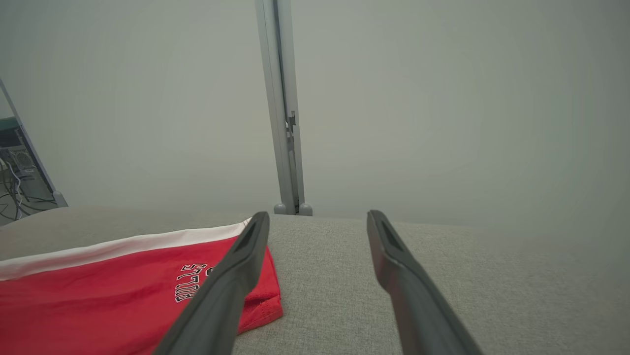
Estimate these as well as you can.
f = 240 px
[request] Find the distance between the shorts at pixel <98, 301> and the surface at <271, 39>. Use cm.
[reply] 56.4 cm.
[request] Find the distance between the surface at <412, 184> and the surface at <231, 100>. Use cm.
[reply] 50.6 cm.
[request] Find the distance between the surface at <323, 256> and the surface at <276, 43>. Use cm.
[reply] 49.7 cm.
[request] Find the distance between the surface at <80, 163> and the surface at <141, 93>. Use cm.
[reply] 42.5 cm.
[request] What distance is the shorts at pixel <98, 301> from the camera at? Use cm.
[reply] 22.5 cm.
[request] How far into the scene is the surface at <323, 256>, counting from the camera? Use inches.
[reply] 11.9 in.
